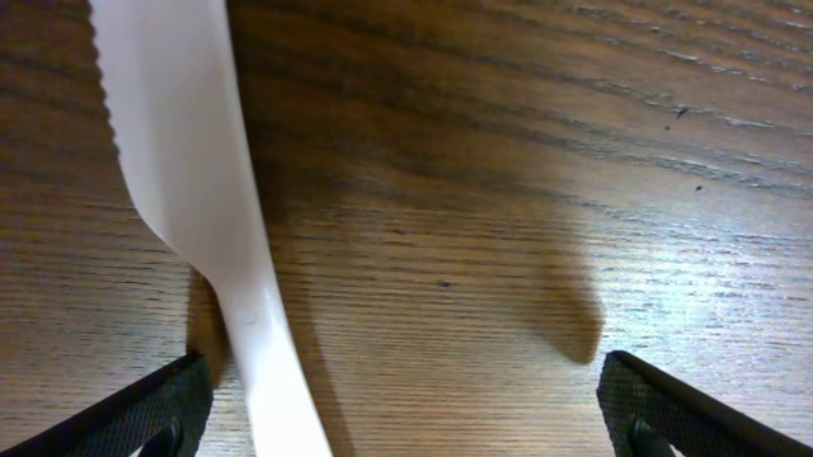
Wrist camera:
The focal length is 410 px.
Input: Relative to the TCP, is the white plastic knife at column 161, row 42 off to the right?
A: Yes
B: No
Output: B
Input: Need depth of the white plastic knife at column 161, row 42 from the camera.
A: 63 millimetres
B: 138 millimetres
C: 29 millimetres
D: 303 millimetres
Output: A
